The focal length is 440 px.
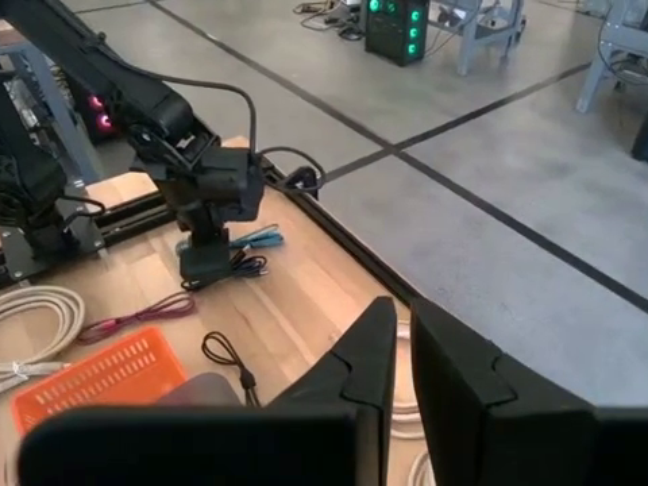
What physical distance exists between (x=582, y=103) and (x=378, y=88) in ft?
4.593

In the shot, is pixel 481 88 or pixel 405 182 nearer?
pixel 405 182

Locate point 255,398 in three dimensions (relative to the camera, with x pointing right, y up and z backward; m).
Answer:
(-0.078, -0.182, -0.523)

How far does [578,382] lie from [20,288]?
1536mm

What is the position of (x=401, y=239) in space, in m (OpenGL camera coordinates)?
(0.350, 0.016, -1.946)

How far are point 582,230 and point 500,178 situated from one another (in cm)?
50.6

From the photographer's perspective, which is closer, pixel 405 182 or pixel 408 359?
pixel 408 359

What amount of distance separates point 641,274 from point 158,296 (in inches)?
75.58

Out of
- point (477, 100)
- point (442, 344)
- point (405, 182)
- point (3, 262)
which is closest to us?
point (442, 344)

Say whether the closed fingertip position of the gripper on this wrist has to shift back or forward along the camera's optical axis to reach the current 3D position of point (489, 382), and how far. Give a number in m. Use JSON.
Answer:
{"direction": "back", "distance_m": 0.045}

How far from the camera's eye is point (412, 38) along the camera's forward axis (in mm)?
3366

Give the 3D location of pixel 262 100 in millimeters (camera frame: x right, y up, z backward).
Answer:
(-409, 967, -3019)

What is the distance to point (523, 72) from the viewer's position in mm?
3302

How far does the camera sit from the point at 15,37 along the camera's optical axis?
152.7 cm

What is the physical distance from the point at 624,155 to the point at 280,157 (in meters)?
1.999

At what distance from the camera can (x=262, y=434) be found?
3.5 cm

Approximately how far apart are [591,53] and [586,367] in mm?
3233

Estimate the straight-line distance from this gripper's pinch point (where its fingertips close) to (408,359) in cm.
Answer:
47.7

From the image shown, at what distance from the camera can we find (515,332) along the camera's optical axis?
155.5 centimetres

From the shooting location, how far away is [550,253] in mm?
1850

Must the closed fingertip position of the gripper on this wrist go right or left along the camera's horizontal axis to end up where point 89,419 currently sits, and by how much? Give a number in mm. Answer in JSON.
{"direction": "left", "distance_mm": 39}

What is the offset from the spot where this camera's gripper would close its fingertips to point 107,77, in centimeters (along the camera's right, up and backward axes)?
(-24.6, 19.1, -37.1)

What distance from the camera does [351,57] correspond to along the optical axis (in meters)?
3.594

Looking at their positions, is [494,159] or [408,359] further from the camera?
[494,159]

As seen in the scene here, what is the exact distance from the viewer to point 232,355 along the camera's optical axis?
0.570m

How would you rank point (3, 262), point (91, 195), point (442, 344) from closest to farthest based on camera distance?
point (442, 344) → point (3, 262) → point (91, 195)

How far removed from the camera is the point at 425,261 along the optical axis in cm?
183.9
